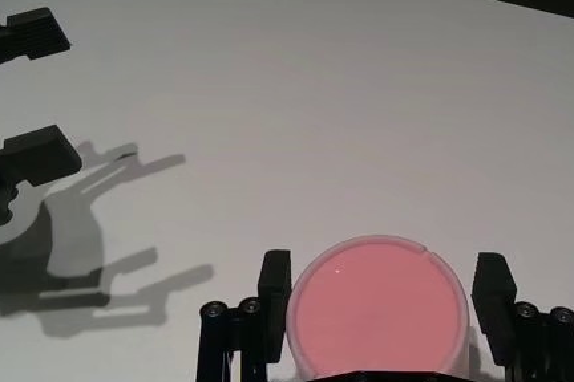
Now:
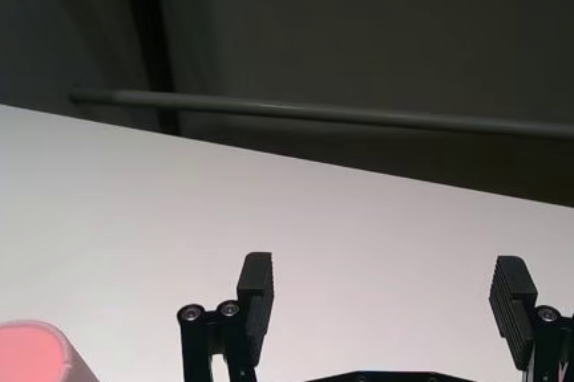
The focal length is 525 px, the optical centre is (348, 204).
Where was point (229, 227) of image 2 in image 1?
[521, 111]
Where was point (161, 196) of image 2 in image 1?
[431, 64]
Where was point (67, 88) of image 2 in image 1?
out of view
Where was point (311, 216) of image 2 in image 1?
out of view
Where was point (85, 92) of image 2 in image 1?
out of view
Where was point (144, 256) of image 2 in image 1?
[424, 138]
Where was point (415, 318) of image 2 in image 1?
out of view
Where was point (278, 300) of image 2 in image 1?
out of view
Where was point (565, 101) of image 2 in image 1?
out of view
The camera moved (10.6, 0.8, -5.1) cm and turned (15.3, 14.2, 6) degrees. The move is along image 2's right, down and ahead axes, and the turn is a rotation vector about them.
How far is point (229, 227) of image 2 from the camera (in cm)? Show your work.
Same point in image 1: (521, 111)
Lens distortion: small
Corrected for the turn = (521, 111) rotated by (-15.3, -14.2, -6) degrees = (380, 244)
Shift in x = 380 - 229 = 151 px
Pixels from centre = 380 - 348 = 32 px
Depth = (focal length * move right - pixels from centre * move ahead) / shift = (525 * 10.6 - 32 * (-5.1)) / 151 = (5565 - (-163.2)) / 151 = 5728.2 / 151 = 37.9 cm
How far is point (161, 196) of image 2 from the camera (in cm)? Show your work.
Same point in image 1: (431, 64)
Lens distortion: small
Corrected for the turn = (431, 64) rotated by (-15.3, -14.2, -6) degrees = (292, 207)
Shift in x = 292 - 161 = 131 px
Pixels from centre = 292 - 348 = -56 px
Depth = (focal length * move right - pixels from centre * move ahead) / shift = (525 * 10.6 - (-56) * (-5.1)) / 131 = (5565 - 285.6) / 131 = 5279.4 / 131 = 40.3 cm
